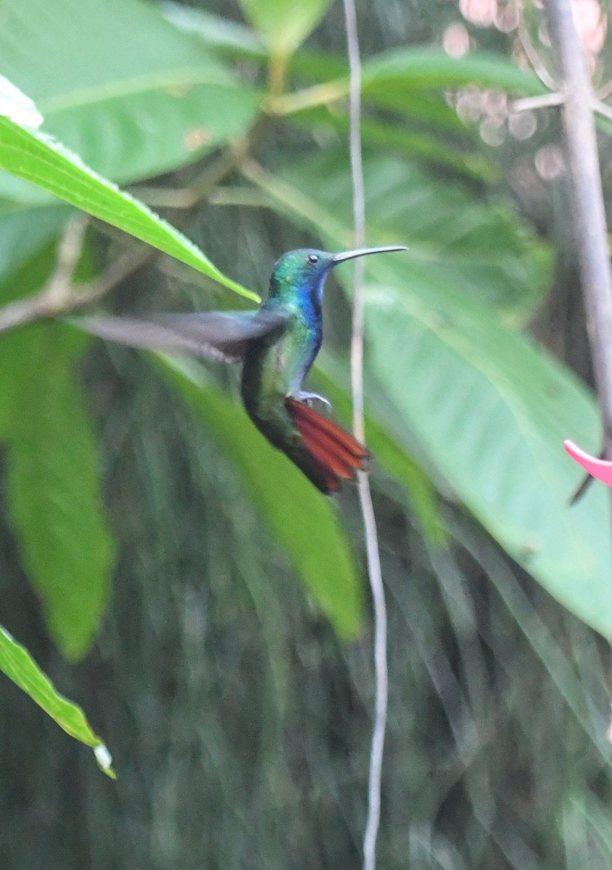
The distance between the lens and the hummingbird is 384 millimeters.
